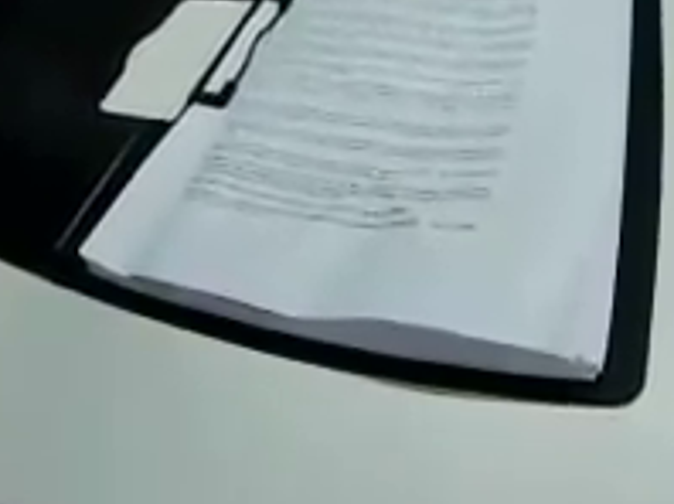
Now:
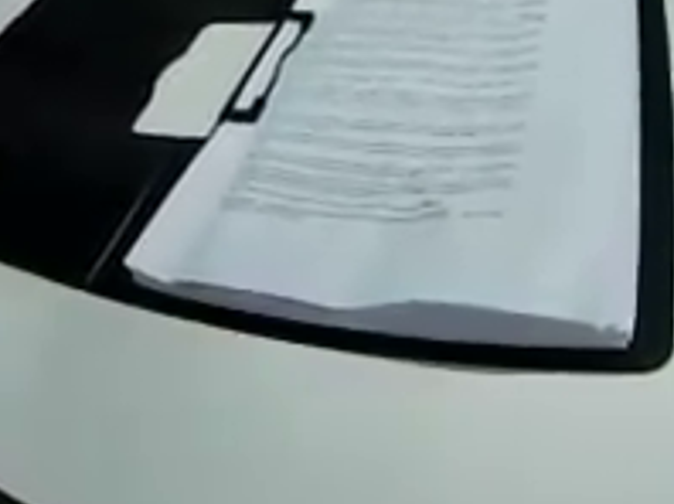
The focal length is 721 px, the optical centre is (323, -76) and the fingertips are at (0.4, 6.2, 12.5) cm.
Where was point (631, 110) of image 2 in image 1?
[619, 116]
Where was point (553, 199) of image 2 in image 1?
[531, 211]
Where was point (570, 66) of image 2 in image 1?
[558, 65]
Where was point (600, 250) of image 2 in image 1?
[576, 271]
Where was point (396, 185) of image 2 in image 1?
[366, 187]
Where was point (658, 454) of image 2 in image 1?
[630, 496]
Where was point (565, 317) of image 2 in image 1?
[532, 344]
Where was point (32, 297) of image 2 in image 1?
out of view
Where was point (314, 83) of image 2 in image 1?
[288, 69]
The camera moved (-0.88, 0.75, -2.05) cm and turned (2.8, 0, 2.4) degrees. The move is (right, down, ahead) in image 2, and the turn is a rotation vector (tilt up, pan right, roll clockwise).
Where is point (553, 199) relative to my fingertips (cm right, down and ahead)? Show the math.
Match in image 1: (531, 211)
Lens distortion: large, but it has little effect on this depth
Corrected for the turn = (531, 211) rotated by (-2.8, 0, -2.4) degrees = (548, 243)
Disparity in y = 243 - 199 = 44 px
Pixels from centre = 243 - (-76) = 319 px
Depth = (focal length × move down - pixels from centre × move ahead) / disparity = (721 × 0.75 - 319 × (-2.05)) / 44 = (540.75 - (-653.95)) / 44 = 1194.7 / 44 = 27.2 cm
Right of the camera ≈ 9.5 cm
Down from the camera ≈ 11.4 cm
Offset = (right, down, depth) - fingertips = (9.5, 11.4, 27.2) - (0.4, 6.2, 12.5) = (9.1, 5.2, 14.7) cm
Between the fingers? no
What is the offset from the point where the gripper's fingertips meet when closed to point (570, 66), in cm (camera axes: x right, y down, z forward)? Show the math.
Match in image 1: (558, 65)
Lens distortion: large, but it has little effect on this depth
Corrected for the turn = (558, 65) rotated by (-2.8, 0, -2.4) degrees = (567, 92)
Disparity in y = 92 - 66 = 26 px
Pixels from centre = 92 - (-76) = 168 px
Depth = (focal length × move down - pixels from centre × move ahead) / disparity = (721 × 0.75 - 168 × (-2.05)) / 26 = (540.75 - (-344.4)) / 26 = 885.15 / 26 = 34.0 cm
Right of the camera ≈ 12.3 cm
Down from the camera ≈ 7.1 cm
Offset = (right, down, depth) - fingertips = (12.3, 7.1, 34.0) - (0.4, 6.2, 12.5) = (11.9, 0.9, 21.5) cm
Between the fingers? no
